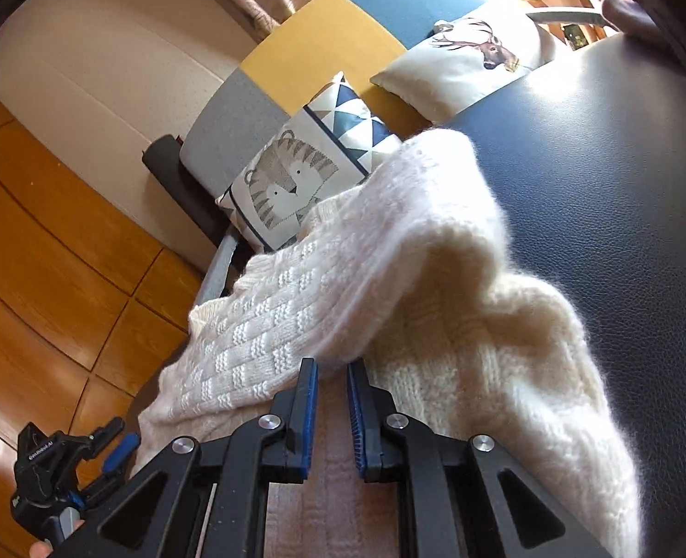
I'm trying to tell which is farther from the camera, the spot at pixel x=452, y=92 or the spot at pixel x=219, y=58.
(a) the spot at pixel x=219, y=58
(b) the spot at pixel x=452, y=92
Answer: a
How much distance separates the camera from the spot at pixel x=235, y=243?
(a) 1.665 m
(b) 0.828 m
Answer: b
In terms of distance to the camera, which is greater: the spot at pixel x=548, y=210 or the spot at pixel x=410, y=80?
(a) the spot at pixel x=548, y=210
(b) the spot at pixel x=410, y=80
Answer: b
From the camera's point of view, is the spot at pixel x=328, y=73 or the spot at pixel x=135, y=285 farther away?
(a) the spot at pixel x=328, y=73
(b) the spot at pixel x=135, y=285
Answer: b
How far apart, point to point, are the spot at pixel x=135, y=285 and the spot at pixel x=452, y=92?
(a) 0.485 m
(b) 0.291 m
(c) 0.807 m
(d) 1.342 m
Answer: d
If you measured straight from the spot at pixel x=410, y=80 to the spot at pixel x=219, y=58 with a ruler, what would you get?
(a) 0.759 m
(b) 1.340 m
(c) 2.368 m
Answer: a
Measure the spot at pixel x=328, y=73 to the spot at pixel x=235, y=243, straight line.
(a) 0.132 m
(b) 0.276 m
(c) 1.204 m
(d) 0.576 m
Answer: d
